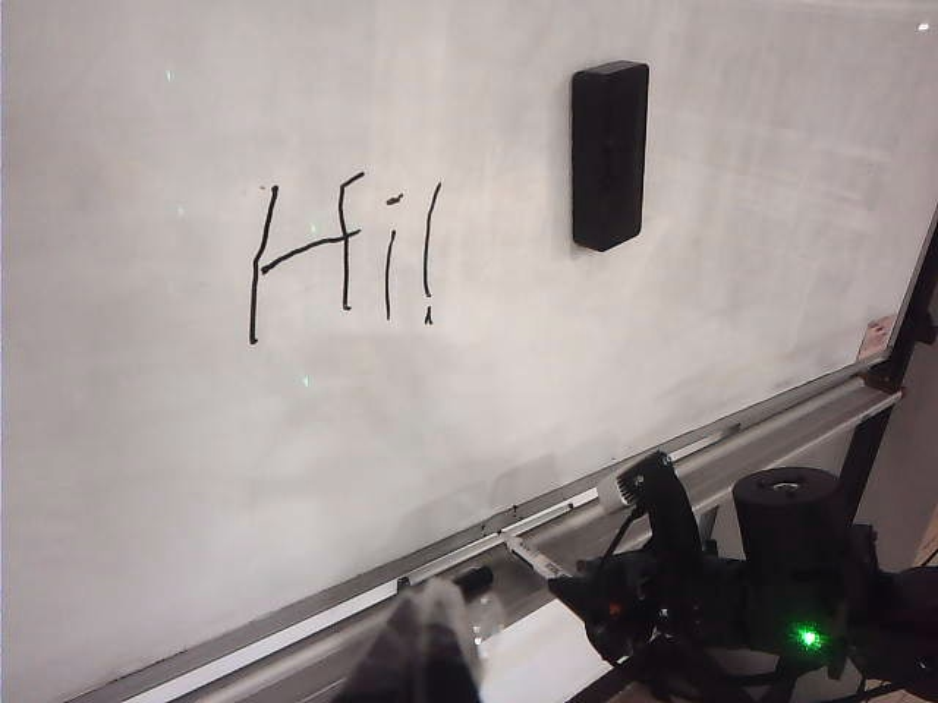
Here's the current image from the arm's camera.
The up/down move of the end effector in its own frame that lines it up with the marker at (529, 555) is 24 cm down.
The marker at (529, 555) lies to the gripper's right.
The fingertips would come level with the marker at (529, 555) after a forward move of 28 cm.
